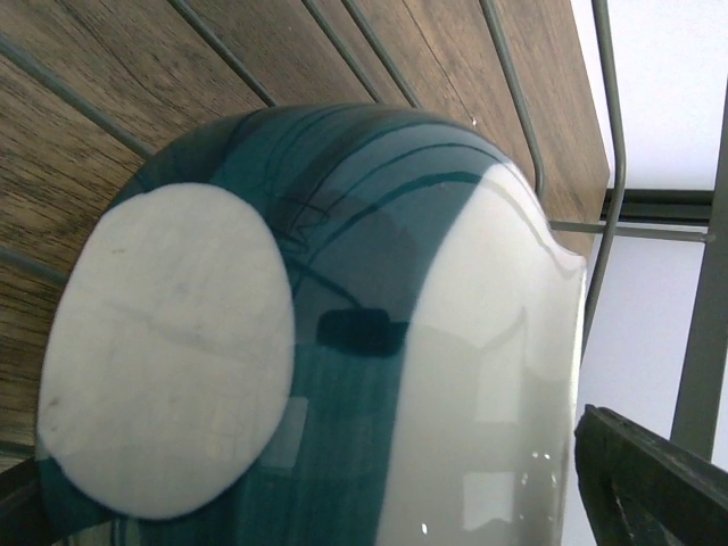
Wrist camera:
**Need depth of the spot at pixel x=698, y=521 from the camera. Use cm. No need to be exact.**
6 cm

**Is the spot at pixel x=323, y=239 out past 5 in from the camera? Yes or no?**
No

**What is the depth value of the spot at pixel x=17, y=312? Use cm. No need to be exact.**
9 cm

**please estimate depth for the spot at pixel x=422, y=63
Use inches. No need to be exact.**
8 in

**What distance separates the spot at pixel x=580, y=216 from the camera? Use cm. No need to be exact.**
42 cm

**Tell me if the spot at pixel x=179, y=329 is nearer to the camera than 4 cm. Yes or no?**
No

